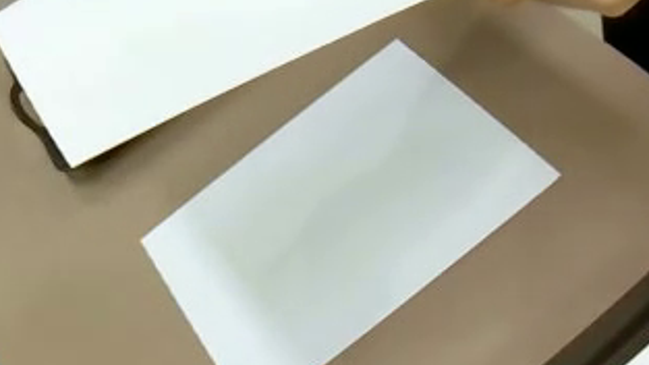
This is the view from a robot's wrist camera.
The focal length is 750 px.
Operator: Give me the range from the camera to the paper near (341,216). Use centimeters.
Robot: 59.0 cm.
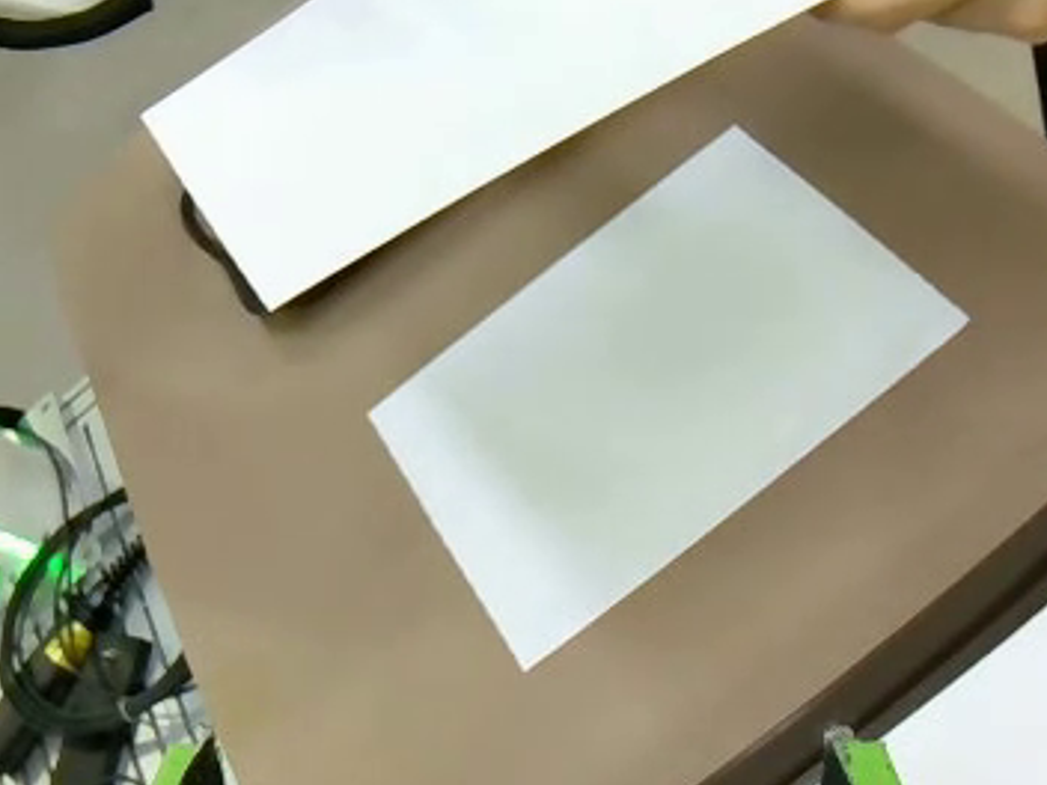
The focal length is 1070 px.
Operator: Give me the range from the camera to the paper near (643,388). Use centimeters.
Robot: 59.0 cm.
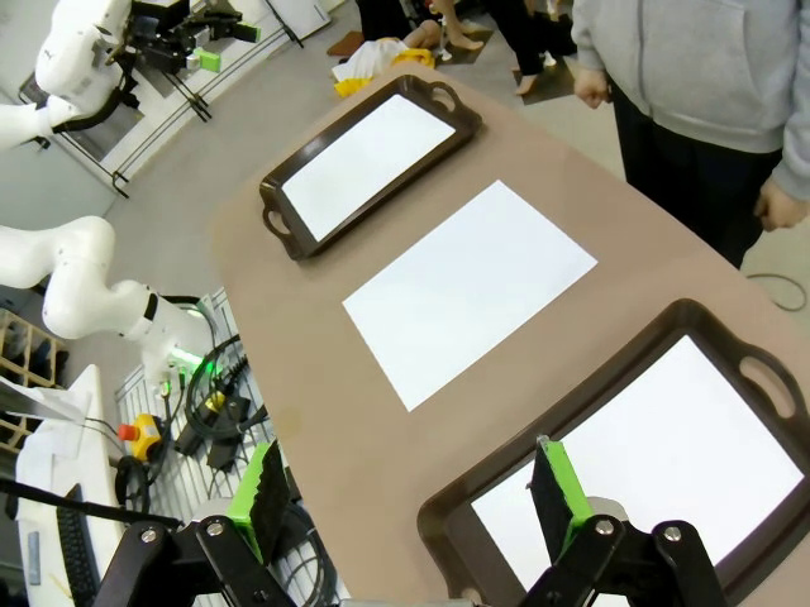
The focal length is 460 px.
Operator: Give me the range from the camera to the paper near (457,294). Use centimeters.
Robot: 59.2 cm.
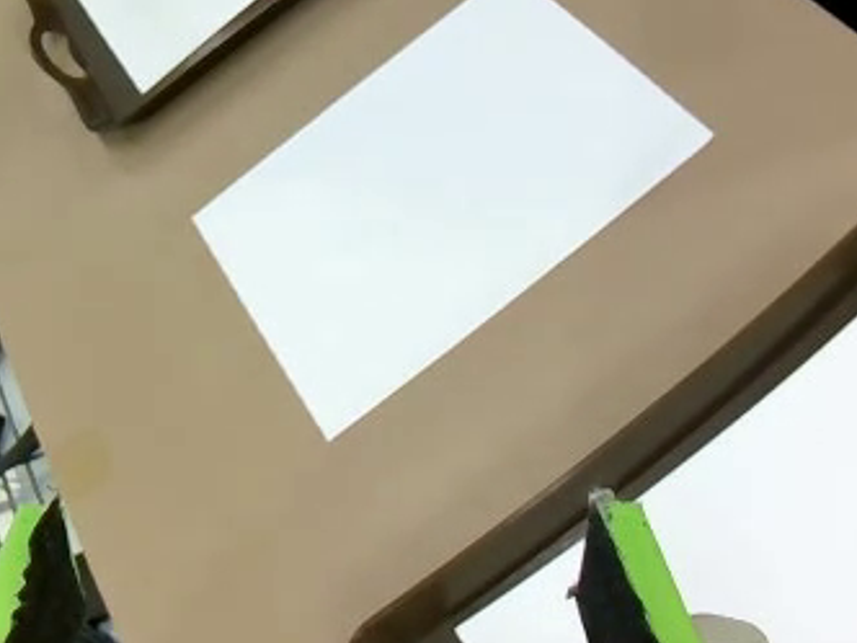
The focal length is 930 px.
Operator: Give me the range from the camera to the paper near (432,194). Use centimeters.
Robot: 59.0 cm.
